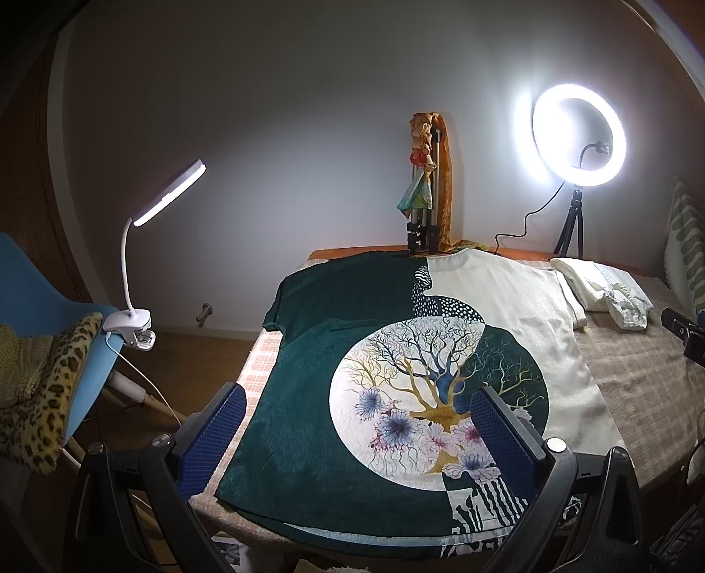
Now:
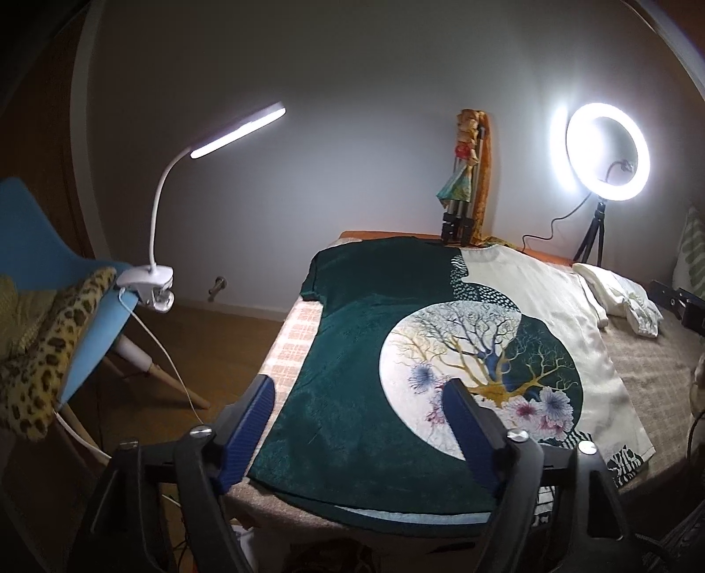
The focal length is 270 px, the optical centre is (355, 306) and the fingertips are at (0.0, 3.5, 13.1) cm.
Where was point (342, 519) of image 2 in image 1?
[290, 534]
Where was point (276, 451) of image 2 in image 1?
[236, 475]
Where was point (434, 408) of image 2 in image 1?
[377, 434]
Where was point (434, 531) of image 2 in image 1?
[371, 551]
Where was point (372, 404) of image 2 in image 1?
[319, 432]
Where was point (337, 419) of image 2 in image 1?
[288, 447]
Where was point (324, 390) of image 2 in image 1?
[277, 420]
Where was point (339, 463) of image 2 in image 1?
[287, 486]
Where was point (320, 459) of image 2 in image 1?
[272, 482]
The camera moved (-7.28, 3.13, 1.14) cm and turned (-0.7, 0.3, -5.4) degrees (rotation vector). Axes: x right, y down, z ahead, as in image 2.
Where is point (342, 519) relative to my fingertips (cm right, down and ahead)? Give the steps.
In image 1: (290, 534)
Lens distortion: too large to triangulate
Depth by eye ≈ 17.2 cm
Right of the camera ≈ -1.1 cm
Down from the camera ≈ 17.6 cm
From the fingertips = (right, down, depth) - fingertips = (-1.1, 17.6, 17.2) - (0.0, 3.5, 13.1) = (-1.1, 14.1, 4.1) cm
Between the fingers? no
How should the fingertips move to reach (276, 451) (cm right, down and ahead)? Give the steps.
In image 1: (236, 475)
Lens distortion: too large to triangulate
Depth by eye ≈ 22.3 cm
Right of the camera ≈ -7.6 cm
Down from the camera ≈ 13.9 cm
From the fingertips = (right, down, depth) - fingertips = (-7.6, 13.9, 22.3) - (0.0, 3.5, 13.1) = (-7.6, 10.4, 9.2) cm
Between the fingers? no
